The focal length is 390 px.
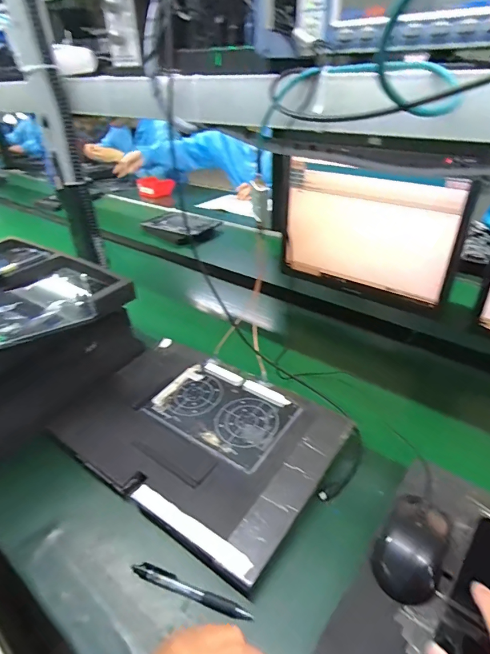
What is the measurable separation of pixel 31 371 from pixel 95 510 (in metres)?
0.207

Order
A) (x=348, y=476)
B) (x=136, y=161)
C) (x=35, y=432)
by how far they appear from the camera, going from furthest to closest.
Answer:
(x=136, y=161) → (x=35, y=432) → (x=348, y=476)

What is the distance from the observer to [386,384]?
2.689 feet

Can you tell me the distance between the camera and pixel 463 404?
2.466 feet

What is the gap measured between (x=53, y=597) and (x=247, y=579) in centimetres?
20.8

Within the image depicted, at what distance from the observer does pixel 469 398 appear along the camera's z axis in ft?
2.452

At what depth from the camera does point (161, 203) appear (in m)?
1.753

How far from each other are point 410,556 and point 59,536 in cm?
39.7

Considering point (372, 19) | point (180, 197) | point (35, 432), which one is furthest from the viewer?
point (180, 197)

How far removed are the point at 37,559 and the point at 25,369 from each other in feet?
0.762

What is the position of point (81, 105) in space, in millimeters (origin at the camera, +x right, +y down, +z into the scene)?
(-243, -329, 580)

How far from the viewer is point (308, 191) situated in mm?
803

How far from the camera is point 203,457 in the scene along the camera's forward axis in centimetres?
51.7

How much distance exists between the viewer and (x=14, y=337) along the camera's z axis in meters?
0.492

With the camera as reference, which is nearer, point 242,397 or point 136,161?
point 242,397

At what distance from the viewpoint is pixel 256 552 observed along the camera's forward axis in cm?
42.6

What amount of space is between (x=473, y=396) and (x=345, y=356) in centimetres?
24.8

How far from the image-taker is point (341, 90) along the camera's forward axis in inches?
14.85

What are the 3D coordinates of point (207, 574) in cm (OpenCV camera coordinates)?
(-4.1, 27.0, 42.9)

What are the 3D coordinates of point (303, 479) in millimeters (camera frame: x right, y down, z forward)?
(73, 191, 491)

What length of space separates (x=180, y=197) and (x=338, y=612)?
1.998m

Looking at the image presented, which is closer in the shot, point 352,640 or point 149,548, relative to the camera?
point 352,640

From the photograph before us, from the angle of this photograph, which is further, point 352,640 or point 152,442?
point 152,442
